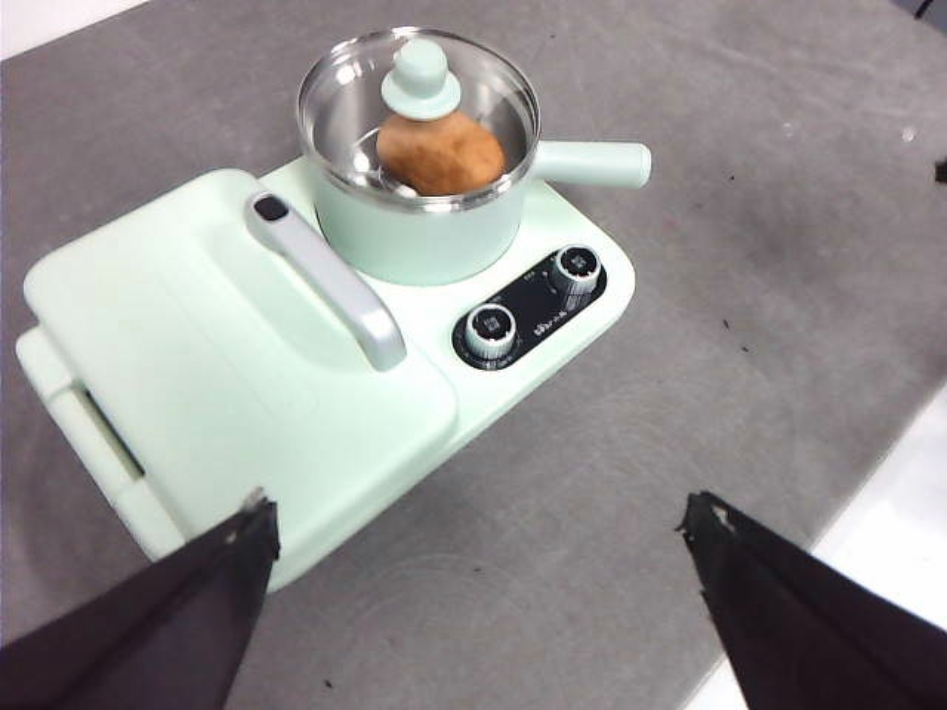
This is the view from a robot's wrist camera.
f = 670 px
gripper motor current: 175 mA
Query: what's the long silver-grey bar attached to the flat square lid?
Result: It's the handle for lifting the lid.
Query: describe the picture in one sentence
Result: A gripper's dark fingers reach over a mint-green cooking appliance with a closed hinged lid, two knobs and a small lidded pot holding a brown lumpy item.
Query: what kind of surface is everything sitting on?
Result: a flat grey surface
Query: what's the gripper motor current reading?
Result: 175 mA
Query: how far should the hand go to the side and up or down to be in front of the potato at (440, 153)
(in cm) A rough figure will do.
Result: Left 3cm, up 4cm.
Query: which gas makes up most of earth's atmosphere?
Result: nitrogen
